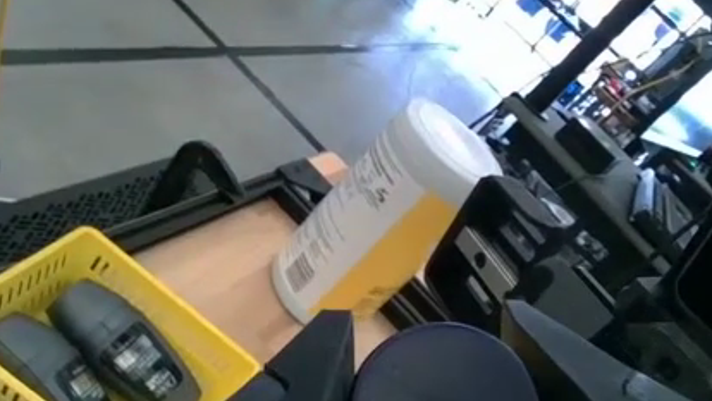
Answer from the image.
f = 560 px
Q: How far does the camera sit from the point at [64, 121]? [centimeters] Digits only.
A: 174
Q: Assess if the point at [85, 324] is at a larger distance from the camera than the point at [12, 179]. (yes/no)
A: no
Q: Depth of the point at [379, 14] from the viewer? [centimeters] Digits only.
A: 495
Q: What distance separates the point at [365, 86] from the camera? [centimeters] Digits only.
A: 355
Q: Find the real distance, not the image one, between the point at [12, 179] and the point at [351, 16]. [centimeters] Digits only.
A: 336
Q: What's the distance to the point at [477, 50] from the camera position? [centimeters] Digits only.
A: 484
